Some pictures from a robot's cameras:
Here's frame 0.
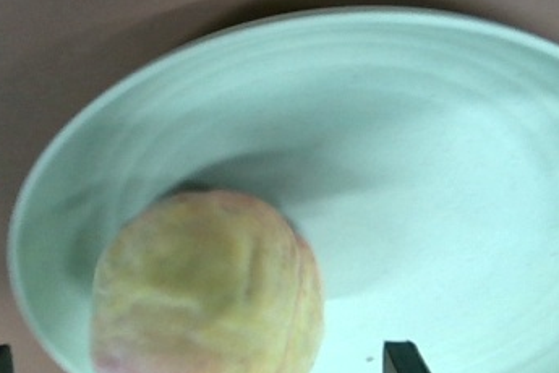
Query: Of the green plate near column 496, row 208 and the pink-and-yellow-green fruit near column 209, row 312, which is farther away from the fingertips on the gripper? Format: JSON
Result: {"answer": "green plate"}
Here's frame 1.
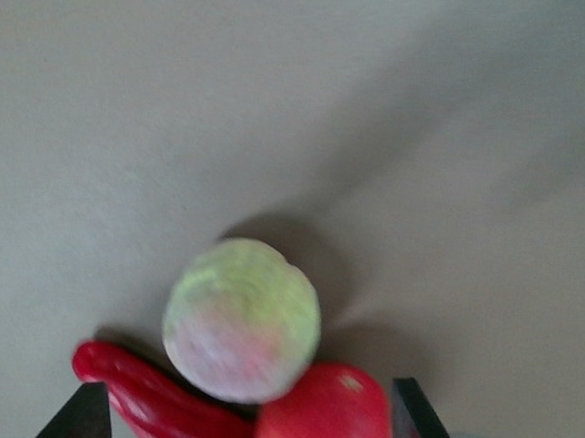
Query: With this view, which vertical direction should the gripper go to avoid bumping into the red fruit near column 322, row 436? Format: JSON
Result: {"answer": "up"}
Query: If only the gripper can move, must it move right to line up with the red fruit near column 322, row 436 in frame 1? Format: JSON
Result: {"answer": true}
